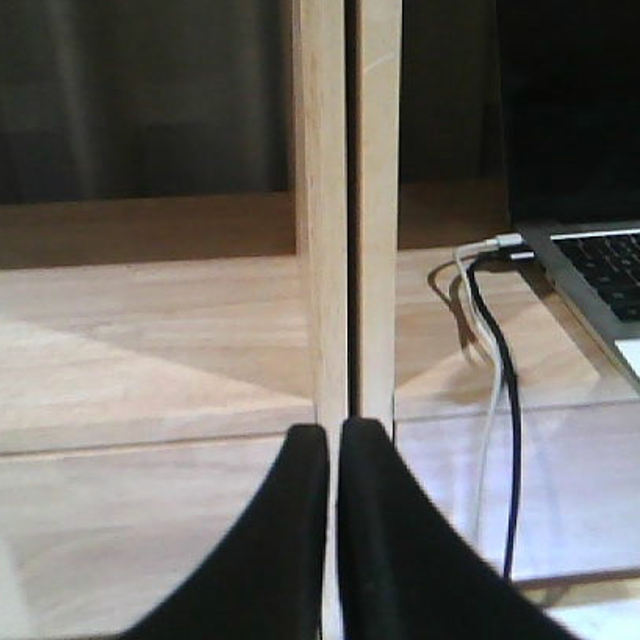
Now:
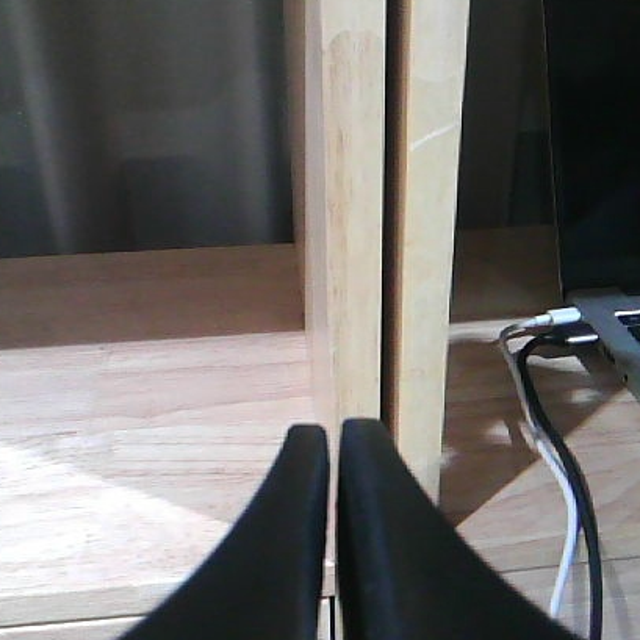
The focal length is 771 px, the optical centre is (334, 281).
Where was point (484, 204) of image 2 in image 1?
[456, 163]
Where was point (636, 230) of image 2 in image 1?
[572, 172]
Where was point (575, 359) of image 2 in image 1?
[515, 271]
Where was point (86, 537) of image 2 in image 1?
[124, 387]
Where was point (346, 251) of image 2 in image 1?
[319, 148]
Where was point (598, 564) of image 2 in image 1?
[517, 406]
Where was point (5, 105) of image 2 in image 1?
[39, 75]
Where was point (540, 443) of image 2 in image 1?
[481, 329]
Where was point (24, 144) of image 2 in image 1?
[54, 109]
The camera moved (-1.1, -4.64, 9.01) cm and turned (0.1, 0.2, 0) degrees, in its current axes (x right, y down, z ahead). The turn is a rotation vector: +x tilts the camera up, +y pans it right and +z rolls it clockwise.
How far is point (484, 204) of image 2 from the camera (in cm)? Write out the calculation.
Match in image 1: (456, 163)
Lens distortion: small
Without the rotation = (456, 163) rotated by (-0.1, -0.2, 0) degrees = (453, 164)
Shift in y = 164 − 204 = -40 px
Pixels from centre = 164 − 281 = -117 px
Depth = (focal length × move down − pixels from centre × move ahead) / shift = (771 × (-4.64) − (-117) × 9.01) / (-40) = (-3577.44 − (-1054.17)) / (-40) = -2523.27 / (-40) = 63.1 cm
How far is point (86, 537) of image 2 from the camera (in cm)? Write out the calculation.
Match in image 1: (124, 387)
Lens distortion: small
Without the rotation = (124, 387) rotated by (-0.1, -0.2, 0) degrees = (121, 388)
Shift in y = 388 − 537 = -149 px
Pixels from centre = 388 − 281 = 107 px
Depth = (focal length × move down − pixels from centre × move ahead) / shift = (771 × (-4.64) − 107 × 9.01) / (-149) = (-3577.44 − 964.07) / (-149) = -4541.51 / (-149) = 30.5 cm
